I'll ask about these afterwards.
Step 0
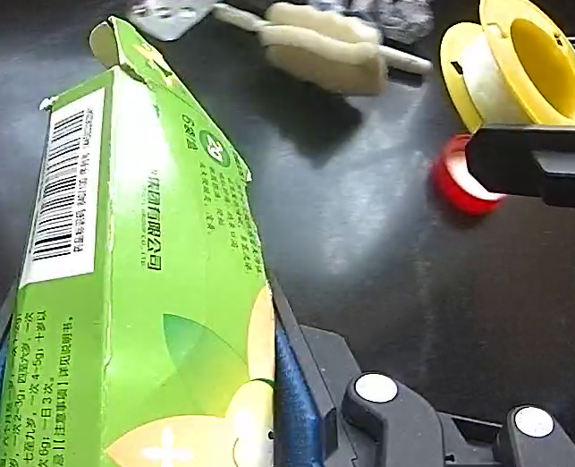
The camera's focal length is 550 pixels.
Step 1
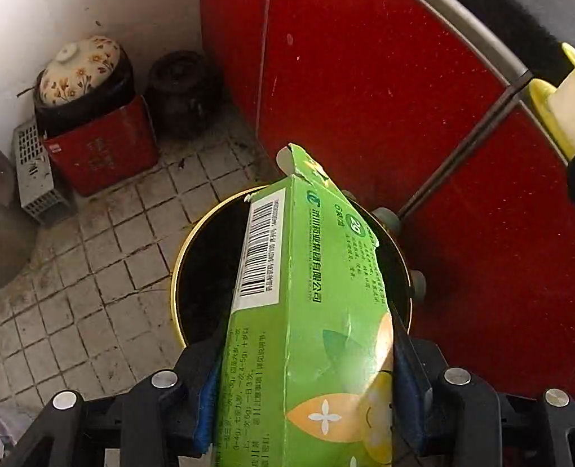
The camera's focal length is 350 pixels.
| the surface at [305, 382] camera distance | 7.6cm. |
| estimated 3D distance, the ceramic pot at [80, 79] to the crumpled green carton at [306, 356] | 78.5cm. |
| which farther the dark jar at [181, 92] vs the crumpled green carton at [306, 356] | The dark jar. |
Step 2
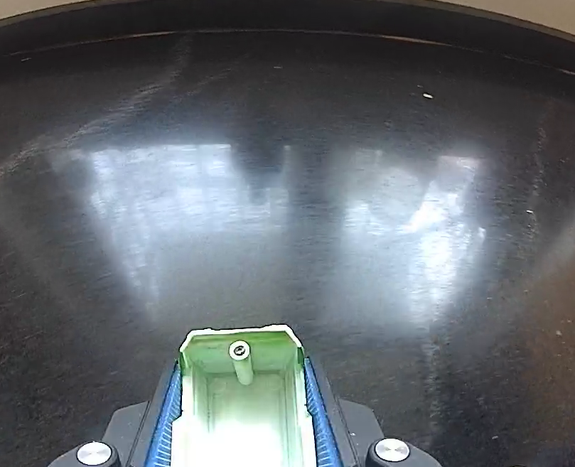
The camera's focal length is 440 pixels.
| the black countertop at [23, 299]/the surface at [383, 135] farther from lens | The surface at [383, 135]. |
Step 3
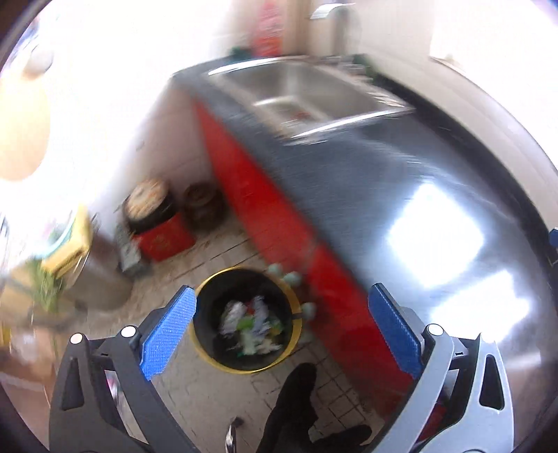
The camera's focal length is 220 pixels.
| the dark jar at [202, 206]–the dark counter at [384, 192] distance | 86.0cm. |
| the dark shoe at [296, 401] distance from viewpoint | 52.7cm. |
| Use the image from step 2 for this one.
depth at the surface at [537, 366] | 20.6cm. |
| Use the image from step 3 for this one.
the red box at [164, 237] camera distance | 88.5cm. |
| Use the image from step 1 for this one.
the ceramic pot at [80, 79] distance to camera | 60.2cm. |
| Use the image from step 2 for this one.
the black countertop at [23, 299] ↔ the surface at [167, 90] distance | 19.7cm. |
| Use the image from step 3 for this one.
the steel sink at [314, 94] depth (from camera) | 63.4cm. |
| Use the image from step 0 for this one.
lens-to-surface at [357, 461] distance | 7.9cm. |
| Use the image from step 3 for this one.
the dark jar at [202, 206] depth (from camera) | 96.2cm. |
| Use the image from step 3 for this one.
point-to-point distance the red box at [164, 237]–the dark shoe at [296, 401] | 86.4cm. |
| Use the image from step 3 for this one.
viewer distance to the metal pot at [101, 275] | 68.9cm. |
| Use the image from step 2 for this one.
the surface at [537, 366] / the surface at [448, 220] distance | 10.3cm. |
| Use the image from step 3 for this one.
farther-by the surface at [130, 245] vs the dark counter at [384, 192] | 61.0cm. |
